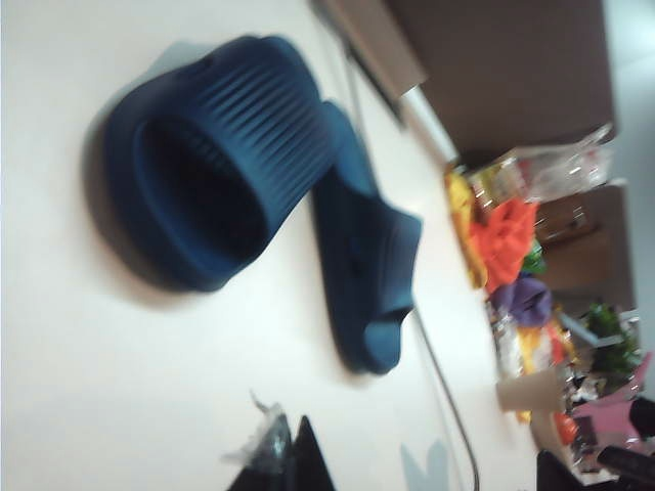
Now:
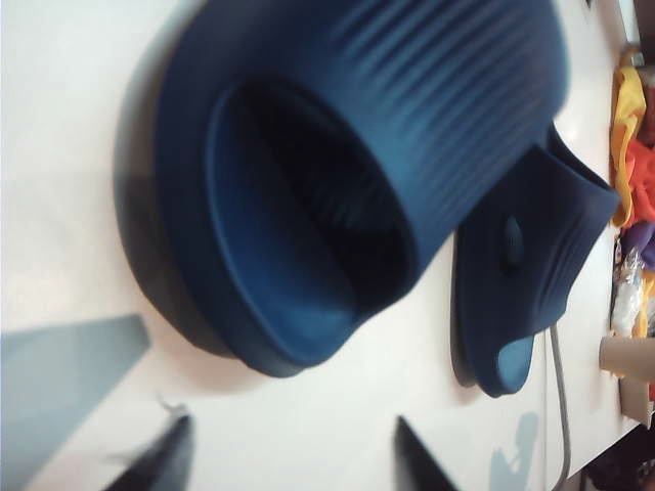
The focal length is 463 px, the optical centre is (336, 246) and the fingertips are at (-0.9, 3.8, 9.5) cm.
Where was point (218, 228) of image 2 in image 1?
[142, 183]
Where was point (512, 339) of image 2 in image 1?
[372, 319]
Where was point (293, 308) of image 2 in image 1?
[193, 244]
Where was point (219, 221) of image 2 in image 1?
[142, 180]
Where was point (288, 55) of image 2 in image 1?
[175, 106]
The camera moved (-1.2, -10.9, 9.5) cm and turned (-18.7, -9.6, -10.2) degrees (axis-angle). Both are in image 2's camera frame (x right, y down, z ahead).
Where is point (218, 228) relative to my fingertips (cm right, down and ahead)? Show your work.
Match in image 1: (142, 183)
Lens distortion: small
Without the rotation = (142, 183) rotated by (18.7, 9.6, 10.2) degrees = (240, -6)
Disparity in y = -6 - 228 = -234 px
Pixels from centre = -6 - 246 = -252 px
Depth = (focal length * move down - pixels from centre * move ahead) / disparity = (463 * (-10.9) - (-252) * 9.5) / (-234) = (-5046.7 - (-2394)) / (-234) = -2652.7 / (-234) = 11.3 cm
Right of the camera = (x - centre x) * depth / focal length = (218 - 336) * 11.3 / 463 = -2.9 cm
Down from the camera = (y - centre y) * depth / focal length = (228 - 246) * 11.3 / 463 = -0.4 cm
From the fingertips = (right, down, depth) - fingertips = (-2.9, -0.4, 11.3) - (-0.9, 3.8, 9.5) = (-2.0, -4.2, 1.8) cm
Is that point where the fingertips would close? no
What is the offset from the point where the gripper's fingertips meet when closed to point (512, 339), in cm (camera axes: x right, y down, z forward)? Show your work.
Match in image 1: (372, 319)
Lens distortion: small
Without the rotation = (372, 319) rotated by (18.7, 9.6, 10.2) degrees = (452, 179)
Disparity in y = 179 - 339 = -160 px
Pixels from centre = 179 - 246 = -67 px
Depth = (focal length * move down - pixels from centre * move ahead) / disparity = (463 * (-10.9) - (-67) * 9.5) / (-160) = (-5046.7 - (-636.5)) / (-160) = -4410.2 / (-160) = 27.6 cm
Right of the camera = (x - centre x) * depth / focal length = (512 - 336) * 27.6 / 463 = 10.5 cm
Down from the camera = (y - centre y) * depth / focal length = (339 - 246) * 27.6 / 463 = 5.5 cm
From the fingertips = (right, down, depth) - fingertips = (10.5, 5.5, 27.6) - (-0.9, 3.8, 9.5) = (11.4, 1.7, 18.1) cm
Is that point where the fingertips would close? no
